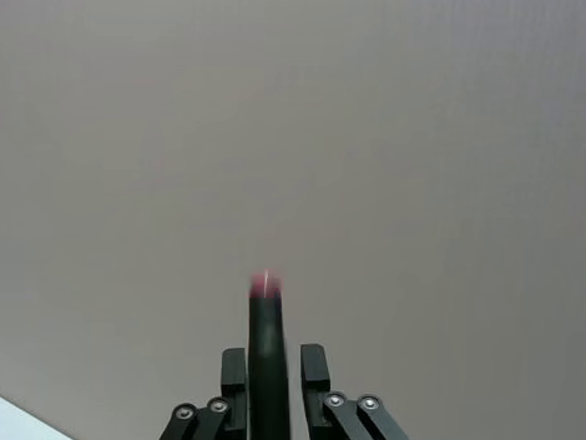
Question: The pen at (267, 343) vs point (79, 165): is the first one farther from the camera? Format: JSON
Answer: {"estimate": false}

Question: how far away is point (418, 67) from the camera in this shot
Give it in millimetres. Format: JSON
Answer: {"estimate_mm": 297}

Question: Determine whether point (382, 342) is positioned at a distance of less than 800 mm from the camera. Format: JSON
Answer: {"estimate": true}

Question: What is the direct line distance between the pen at (267, 343) and point (495, 279)? Give it in millimetres. Format: JSON
Answer: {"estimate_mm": 173}

Question: Is the distance from the camera to point (223, 44) greater than the distance to point (495, 279)? Format: JSON
Answer: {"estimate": true}

Question: How big is the depth gap between point (121, 401) and point (570, 234)? Give it in millimetres. Format: JSON
Answer: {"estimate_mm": 134}

Question: How distant is point (121, 401) from point (223, 44)? Give it in millimetres. Format: JSON
Answer: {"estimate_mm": 297}

